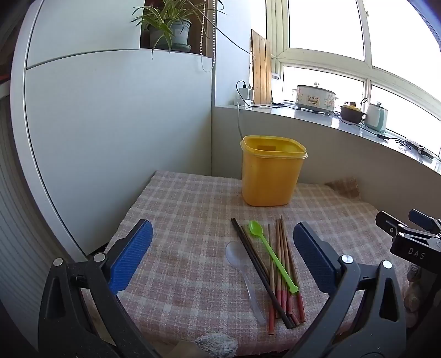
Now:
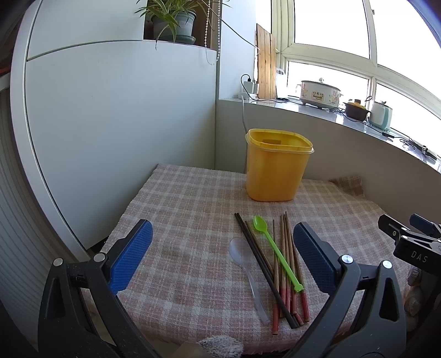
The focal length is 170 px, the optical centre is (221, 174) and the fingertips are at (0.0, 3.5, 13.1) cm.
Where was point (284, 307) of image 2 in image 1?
[279, 308]
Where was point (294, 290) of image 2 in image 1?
[289, 291]
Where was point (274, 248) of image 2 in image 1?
[269, 251]
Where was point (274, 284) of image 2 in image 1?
[270, 286]
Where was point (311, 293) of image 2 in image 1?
[306, 294]
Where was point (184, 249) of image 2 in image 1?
[182, 254]
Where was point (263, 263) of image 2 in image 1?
[259, 266]
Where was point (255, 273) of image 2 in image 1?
[251, 276]
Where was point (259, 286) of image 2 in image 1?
[255, 288]
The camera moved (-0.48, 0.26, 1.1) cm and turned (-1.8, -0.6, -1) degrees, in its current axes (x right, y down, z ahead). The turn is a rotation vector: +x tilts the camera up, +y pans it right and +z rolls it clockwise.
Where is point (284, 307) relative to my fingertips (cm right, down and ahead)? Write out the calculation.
Same point in image 1: (279, 308)
Lens distortion: too large to triangulate
Estimated depth ≈ 17.2 cm
Right of the camera ≈ 8.8 cm
Down from the camera ≈ 18.7 cm
From the fingertips = (right, down, depth) − fingertips = (8.8, 18.7, 17.2) − (0.0, 3.5, 13.1) = (8.8, 15.2, 4.1) cm
Would the fingertips close on that exact spot? no
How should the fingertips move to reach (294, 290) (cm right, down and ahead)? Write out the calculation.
Same point in image 1: (289, 291)
Lens distortion: too large to triangulate
Estimated depth ≈ 20.0 cm
Right of the camera ≈ 11.4 cm
Down from the camera ≈ 17.9 cm
From the fingertips = (right, down, depth) − fingertips = (11.4, 17.9, 20.0) − (0.0, 3.5, 13.1) = (11.4, 14.4, 6.9) cm
Would the fingertips close on that exact spot? no
